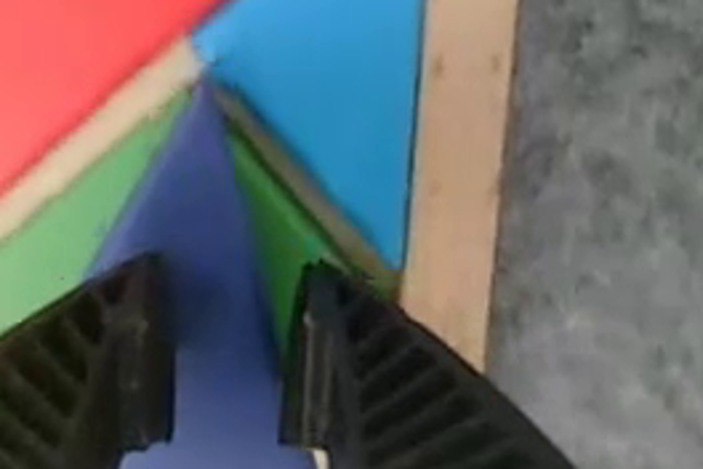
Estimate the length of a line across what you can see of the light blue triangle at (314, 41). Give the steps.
Physical size ≈ 2.5 cm
Endpoints: (196, 32), (419, 49)
Apparent size = √((419 − 196)² + (49 − 32)²) = 224 px
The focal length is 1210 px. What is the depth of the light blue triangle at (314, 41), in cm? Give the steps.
Distance from the camera = focal length × physical size / apparent size = 1210 × 2.5 / 224 = 13.5 cm
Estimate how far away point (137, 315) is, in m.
0.12
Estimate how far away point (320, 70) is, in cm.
13.4
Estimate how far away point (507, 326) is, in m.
0.14
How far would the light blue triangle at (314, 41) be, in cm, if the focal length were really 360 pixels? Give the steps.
Distance from the camera = focal length × physical size / apparent size = 360 × 2.5 / 224 = 4.0 cm
